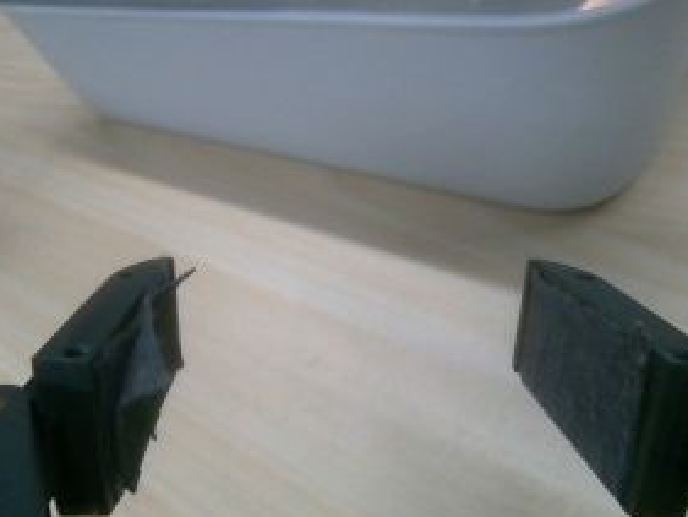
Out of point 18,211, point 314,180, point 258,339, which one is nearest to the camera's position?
point 258,339

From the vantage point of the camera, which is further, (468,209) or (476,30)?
(468,209)

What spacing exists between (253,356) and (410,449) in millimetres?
65

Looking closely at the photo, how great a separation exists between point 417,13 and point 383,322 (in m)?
0.098

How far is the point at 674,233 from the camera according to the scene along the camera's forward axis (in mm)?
177

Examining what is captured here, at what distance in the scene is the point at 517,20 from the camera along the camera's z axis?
129 millimetres

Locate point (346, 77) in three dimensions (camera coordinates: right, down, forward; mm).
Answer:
(0, -59, 173)

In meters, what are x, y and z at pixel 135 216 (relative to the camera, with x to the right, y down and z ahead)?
(-0.101, -0.020, 0.251)

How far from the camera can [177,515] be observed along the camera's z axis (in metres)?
0.168

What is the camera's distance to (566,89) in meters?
0.142

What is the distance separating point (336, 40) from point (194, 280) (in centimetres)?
11.3

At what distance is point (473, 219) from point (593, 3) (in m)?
0.088

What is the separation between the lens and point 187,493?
0.171 m

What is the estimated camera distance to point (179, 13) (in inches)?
7.15

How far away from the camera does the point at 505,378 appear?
0.166m

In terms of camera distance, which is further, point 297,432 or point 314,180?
point 314,180

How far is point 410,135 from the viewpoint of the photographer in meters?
0.185

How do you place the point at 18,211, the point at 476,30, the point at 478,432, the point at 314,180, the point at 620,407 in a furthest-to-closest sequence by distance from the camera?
1. the point at 18,211
2. the point at 314,180
3. the point at 478,432
4. the point at 476,30
5. the point at 620,407

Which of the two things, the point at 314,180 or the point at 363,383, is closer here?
the point at 363,383

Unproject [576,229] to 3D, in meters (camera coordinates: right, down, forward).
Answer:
(0.078, -0.010, 0.187)

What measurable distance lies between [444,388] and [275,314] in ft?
0.221

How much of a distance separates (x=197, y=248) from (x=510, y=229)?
0.419 ft

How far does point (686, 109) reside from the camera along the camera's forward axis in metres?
0.201
